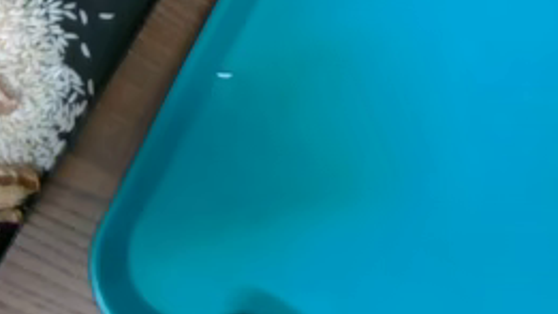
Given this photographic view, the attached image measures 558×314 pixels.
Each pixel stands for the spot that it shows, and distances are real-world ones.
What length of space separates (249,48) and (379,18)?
61 millimetres

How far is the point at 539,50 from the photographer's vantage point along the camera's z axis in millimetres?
316

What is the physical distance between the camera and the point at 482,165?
12.90 inches

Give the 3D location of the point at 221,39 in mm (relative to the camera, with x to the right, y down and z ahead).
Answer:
(-25, -52, 310)

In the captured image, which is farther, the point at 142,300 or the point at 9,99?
the point at 142,300

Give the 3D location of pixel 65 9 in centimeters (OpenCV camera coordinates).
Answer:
(-9.2, -6.4, 31.2)

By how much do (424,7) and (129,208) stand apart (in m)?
0.163

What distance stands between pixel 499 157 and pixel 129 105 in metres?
0.175

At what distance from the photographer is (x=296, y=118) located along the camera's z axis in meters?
0.323

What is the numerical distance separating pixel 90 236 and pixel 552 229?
0.735ft

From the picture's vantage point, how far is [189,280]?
340mm

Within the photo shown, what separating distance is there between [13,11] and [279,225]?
150 millimetres

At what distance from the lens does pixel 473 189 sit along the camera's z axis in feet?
1.083

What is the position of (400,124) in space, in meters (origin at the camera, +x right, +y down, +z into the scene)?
(0.058, -0.015, 0.324)

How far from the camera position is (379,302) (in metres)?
0.342

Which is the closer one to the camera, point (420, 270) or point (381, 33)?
point (381, 33)

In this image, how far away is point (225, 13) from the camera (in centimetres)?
30.6

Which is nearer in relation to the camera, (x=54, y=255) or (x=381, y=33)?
(x=381, y=33)

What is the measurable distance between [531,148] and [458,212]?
0.154 feet

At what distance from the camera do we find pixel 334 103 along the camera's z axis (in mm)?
322

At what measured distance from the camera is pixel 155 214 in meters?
0.333
